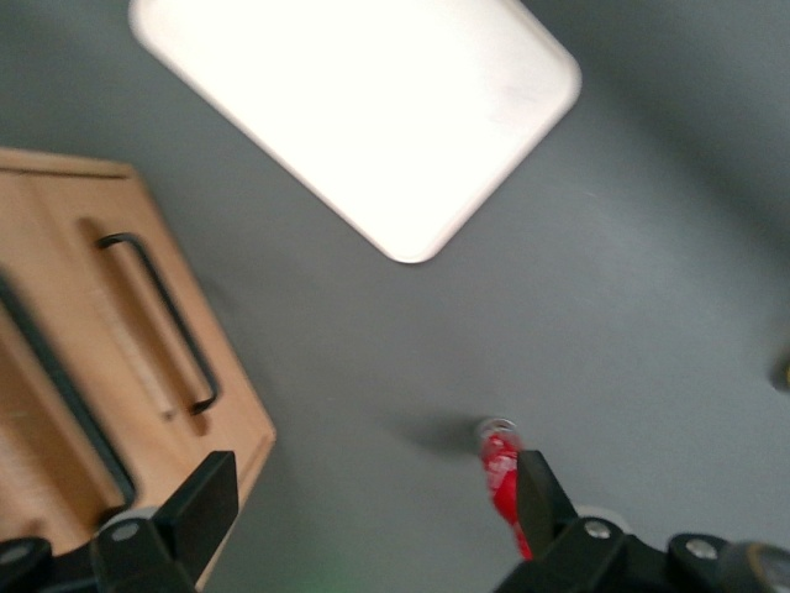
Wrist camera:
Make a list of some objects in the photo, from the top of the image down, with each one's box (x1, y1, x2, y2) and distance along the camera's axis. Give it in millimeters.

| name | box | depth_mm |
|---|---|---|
| white rectangular board | [130, 0, 580, 263] | 492 |
| wooden cabinet | [0, 149, 275, 553] | 369 |

